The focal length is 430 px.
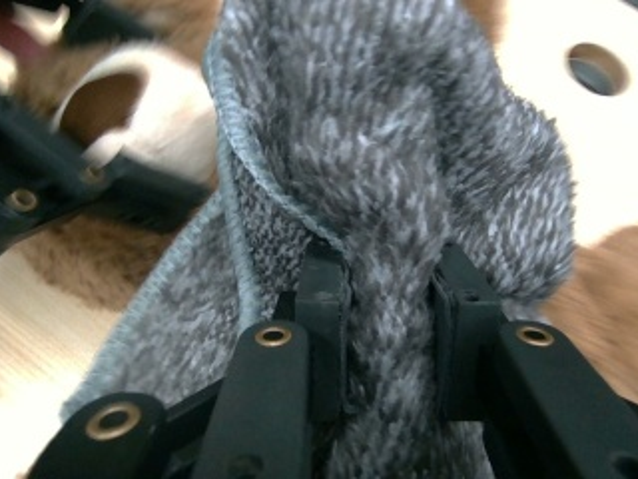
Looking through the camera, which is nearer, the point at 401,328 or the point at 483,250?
the point at 401,328

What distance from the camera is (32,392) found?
0.196m

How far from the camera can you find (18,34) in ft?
0.520

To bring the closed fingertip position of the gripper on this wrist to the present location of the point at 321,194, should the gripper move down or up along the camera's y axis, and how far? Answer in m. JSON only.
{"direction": "up", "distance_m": 0.018}

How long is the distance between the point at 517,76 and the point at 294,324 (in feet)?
0.961

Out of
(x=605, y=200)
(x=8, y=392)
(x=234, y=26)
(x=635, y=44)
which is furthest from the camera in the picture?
(x=635, y=44)

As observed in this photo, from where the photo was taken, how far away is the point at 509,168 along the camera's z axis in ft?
0.337

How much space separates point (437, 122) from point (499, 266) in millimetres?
39

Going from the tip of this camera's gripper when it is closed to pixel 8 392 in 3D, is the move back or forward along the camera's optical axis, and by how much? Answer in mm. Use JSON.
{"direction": "forward", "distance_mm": 83}

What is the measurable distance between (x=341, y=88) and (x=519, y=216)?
0.055 metres

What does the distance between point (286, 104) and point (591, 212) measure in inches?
9.71

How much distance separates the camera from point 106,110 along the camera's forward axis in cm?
13.9

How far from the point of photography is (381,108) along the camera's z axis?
8.9cm

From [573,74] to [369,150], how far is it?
0.297 meters

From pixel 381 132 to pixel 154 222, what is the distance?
0.080 metres

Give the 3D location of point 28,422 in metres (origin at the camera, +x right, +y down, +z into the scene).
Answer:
(-0.124, 0.079, 0.191)

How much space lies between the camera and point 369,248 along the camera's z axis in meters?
0.089

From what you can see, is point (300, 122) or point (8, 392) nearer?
point (300, 122)

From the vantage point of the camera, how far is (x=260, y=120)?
0.090m

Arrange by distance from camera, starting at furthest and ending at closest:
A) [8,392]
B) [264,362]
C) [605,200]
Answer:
1. [605,200]
2. [8,392]
3. [264,362]

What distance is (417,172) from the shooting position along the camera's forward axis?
0.088 meters

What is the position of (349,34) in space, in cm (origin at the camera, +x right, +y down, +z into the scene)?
(0.6, -4.0, 8.5)

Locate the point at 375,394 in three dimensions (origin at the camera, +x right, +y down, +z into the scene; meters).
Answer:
(0.011, 0.030, 0.084)

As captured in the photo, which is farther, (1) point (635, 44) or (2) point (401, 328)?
(1) point (635, 44)

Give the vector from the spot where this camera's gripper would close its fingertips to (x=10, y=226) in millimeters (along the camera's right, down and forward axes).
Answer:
(-93, -12, 2)

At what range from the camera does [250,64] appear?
0.290ft

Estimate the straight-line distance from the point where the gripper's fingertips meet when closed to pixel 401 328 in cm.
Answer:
2.9
